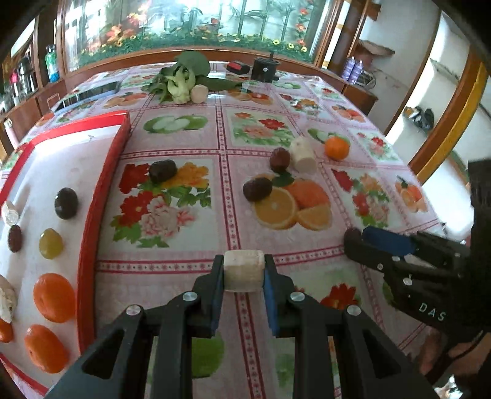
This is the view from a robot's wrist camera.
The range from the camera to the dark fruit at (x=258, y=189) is 6.2 inches.
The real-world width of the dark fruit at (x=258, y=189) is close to 0.7 inches.
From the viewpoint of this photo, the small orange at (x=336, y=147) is 8.4 inches away.
